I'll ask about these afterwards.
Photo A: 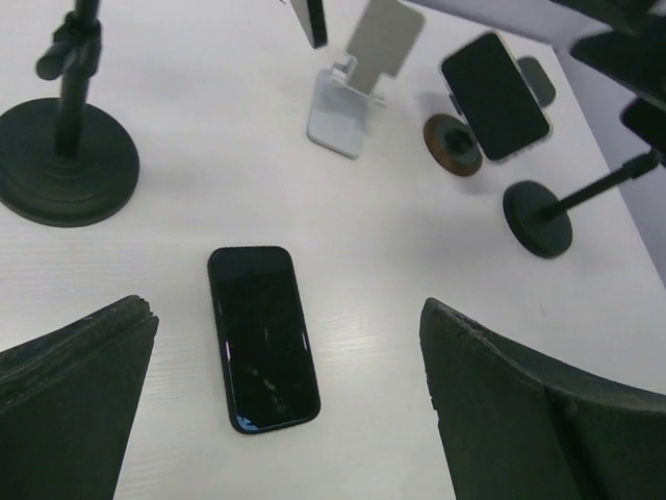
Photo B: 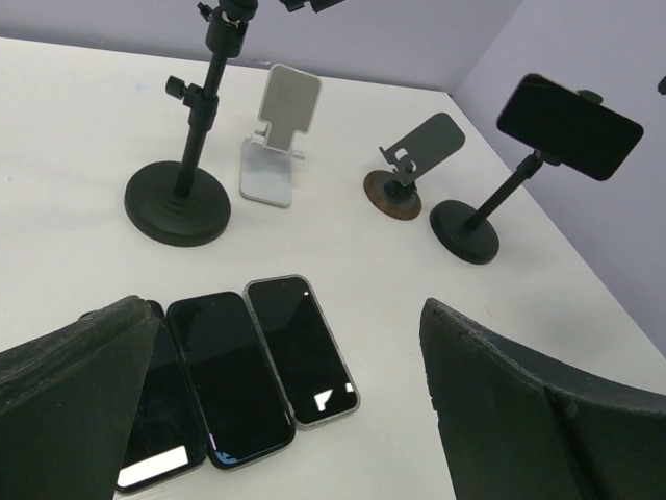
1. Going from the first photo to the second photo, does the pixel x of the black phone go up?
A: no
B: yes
B
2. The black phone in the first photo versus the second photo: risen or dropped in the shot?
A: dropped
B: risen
A
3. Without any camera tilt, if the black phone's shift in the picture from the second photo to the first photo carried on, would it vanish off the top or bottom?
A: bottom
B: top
A
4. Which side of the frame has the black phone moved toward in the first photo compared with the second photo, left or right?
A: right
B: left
B
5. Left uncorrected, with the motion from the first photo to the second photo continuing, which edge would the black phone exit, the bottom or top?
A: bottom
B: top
B
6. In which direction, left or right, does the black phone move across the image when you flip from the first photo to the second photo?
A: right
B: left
A
